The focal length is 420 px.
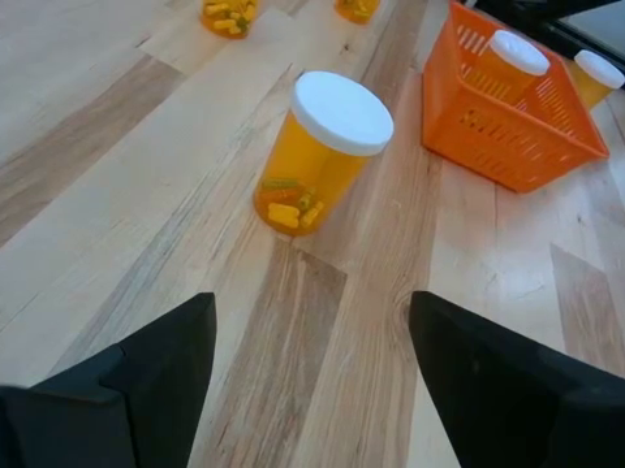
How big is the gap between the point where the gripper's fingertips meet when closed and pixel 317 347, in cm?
7.6

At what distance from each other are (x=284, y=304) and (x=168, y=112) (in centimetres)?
12.8

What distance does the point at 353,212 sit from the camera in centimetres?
24.3

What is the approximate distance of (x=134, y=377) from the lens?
61 mm

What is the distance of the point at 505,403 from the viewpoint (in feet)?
0.23

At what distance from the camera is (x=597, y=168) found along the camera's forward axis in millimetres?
422

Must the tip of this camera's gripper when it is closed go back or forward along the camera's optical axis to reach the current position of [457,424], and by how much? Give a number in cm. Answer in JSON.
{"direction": "back", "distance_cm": 2.4}

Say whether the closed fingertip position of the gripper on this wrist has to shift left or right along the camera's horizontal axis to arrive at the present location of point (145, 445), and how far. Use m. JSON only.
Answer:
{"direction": "left", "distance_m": 0.027}

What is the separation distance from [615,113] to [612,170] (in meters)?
0.17

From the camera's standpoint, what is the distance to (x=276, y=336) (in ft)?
0.58

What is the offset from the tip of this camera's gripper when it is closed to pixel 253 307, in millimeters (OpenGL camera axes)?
(-27, -11, -69)

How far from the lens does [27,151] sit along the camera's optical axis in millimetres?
178

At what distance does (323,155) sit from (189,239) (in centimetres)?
7.0

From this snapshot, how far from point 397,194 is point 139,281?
16.8cm

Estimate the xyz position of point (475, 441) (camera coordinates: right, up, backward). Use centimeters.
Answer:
(3.0, -3.8, -7.9)

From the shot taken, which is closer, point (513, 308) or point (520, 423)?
point (520, 423)

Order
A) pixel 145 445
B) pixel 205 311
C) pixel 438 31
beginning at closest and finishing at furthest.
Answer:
pixel 145 445
pixel 205 311
pixel 438 31

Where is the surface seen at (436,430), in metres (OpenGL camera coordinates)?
(0.052, -0.083, -0.180)

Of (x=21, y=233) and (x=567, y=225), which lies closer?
(x=21, y=233)

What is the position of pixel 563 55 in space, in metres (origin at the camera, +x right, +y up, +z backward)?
(0.357, 0.256, -0.630)

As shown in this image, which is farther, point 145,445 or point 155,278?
point 155,278

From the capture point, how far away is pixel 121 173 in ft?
0.63

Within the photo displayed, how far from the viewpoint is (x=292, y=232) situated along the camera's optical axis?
0.690 feet

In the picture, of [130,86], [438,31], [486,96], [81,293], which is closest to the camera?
[81,293]

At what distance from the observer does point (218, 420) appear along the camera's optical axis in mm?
146

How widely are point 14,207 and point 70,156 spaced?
3.7 centimetres

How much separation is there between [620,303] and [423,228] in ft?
0.49
